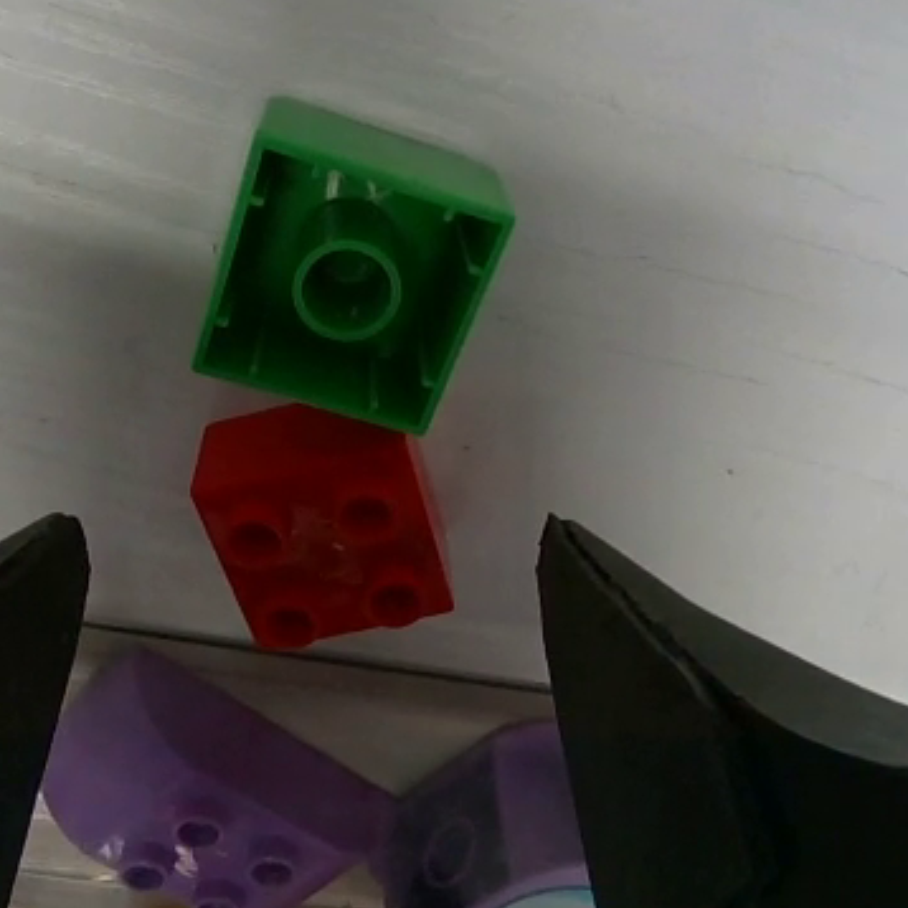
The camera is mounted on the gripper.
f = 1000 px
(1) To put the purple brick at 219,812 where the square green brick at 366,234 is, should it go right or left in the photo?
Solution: Right.
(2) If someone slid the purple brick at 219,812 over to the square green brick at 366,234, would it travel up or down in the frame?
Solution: Up.
